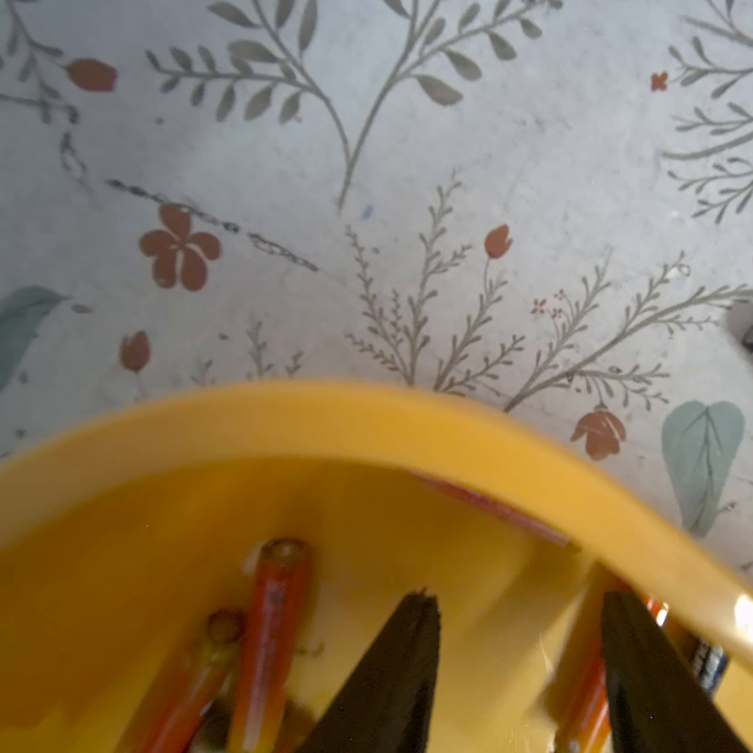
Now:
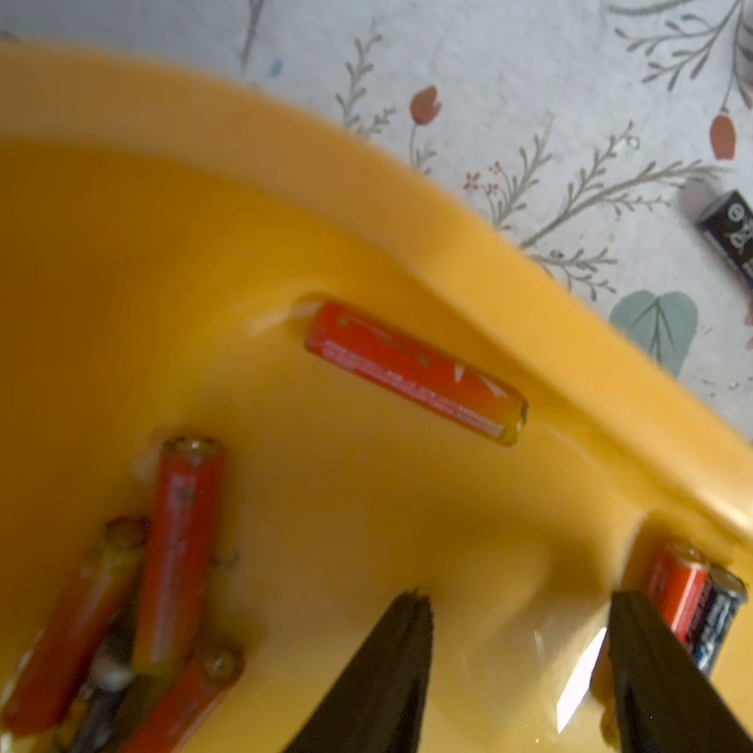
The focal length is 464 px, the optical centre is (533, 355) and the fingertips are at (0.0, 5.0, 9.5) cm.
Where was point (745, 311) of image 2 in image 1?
out of view
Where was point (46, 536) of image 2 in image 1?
[154, 634]
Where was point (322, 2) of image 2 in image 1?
[409, 155]
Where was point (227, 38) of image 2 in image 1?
[325, 188]
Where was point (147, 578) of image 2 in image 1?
[242, 675]
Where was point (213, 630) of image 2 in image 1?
[298, 717]
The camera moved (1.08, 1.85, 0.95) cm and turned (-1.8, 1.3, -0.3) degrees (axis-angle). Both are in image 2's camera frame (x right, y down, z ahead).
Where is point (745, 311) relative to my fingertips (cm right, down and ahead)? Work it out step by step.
In image 1: out of view, so can't triangulate
Depth by eye ~ 9.5 cm
Right of the camera = (x - centre x) * depth / focal length = (745 - 533) * 9.5 / 464 = 4.3 cm
Down from the camera = (y - centre y) * depth / focal length = (311 - 355) * 9.5 / 464 = -0.9 cm
From the fingertips = (right, down, depth) - fingertips = (4.3, -0.9, 9.5) - (0.0, 5.0, 9.5) = (4.3, -5.9, 0.0) cm
If I closed now, would that point be between the fingertips? no
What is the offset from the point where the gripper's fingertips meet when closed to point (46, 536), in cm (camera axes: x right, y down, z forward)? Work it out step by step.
In image 1: (154, 634)
Lens distortion: small
Corrected for the turn = (154, 634) rotated by (1.8, -1.3, 0.3) degrees = (142, 618)
Disparity in x = 142 - 46 = 96 px
Pixels from centre = 142 - 533 = -391 px
Depth = (focal length * move right - pixels from centre * move ahead) / disparity = (464 * 1.08 - (-391) * 0.95) / 96 = (501.12 - (-371.45)) / 96 = 872.57 / 96 = 9.1 cm
Right of the camera ~ -9.6 cm
Down from the camera ~ 3.3 cm
From the fingertips = (right, down, depth) - fingertips = (-9.6, 3.3, 9.1) - (0.0, 5.0, 9.5) = (-9.6, -1.7, -0.4) cm
If I closed now, would that point be between the fingertips? no
